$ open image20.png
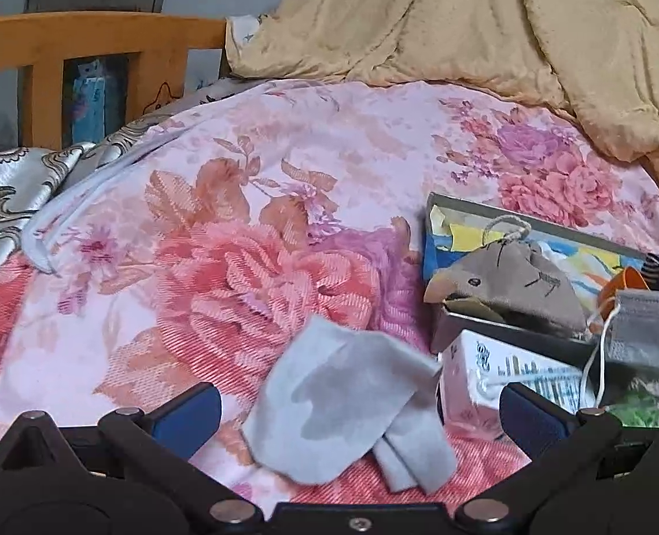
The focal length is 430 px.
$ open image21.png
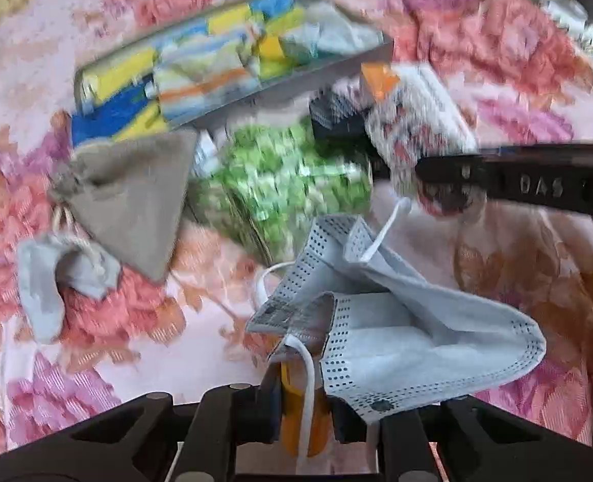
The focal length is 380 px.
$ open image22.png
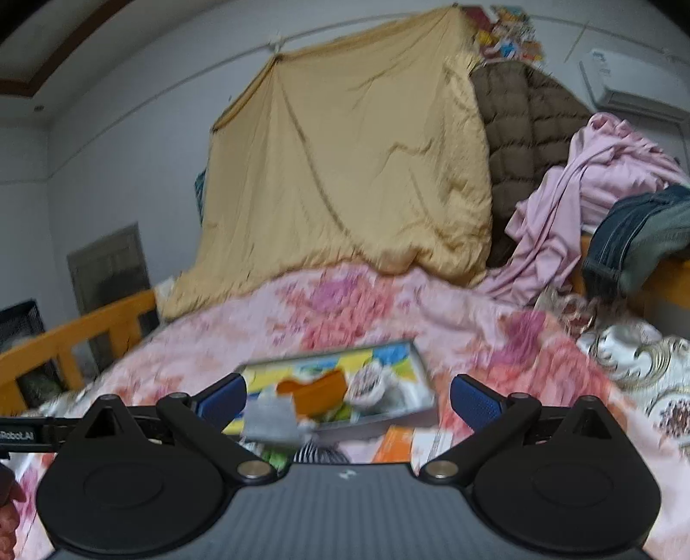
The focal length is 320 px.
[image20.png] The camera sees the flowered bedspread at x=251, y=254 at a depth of 26.9 cm.
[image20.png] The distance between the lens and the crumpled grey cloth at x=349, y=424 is 16.2 cm.
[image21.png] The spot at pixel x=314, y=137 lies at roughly 27.8 cm from the camera.
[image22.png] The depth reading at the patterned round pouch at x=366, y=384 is 39.7 cm.
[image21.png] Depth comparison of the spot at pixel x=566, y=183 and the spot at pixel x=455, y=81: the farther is the spot at pixel x=455, y=81.
